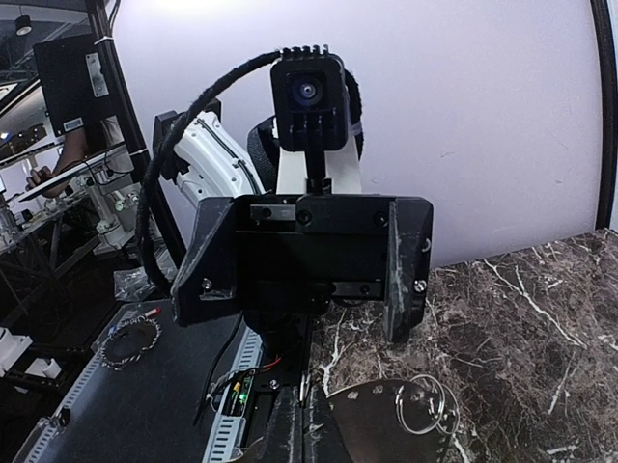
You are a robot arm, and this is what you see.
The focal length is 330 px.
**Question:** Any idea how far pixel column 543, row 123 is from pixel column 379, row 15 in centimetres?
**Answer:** Approx. 39.0 cm

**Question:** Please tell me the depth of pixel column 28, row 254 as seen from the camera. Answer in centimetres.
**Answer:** Approx. 258.0 cm

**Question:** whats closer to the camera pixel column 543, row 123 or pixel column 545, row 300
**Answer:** Pixel column 545, row 300

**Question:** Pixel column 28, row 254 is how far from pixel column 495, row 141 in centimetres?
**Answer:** Approx. 375.7 cm

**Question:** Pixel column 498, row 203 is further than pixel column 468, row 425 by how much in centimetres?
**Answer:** Approx. 28.7 cm

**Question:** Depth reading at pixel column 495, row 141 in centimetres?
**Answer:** Approx. 55.4 cm

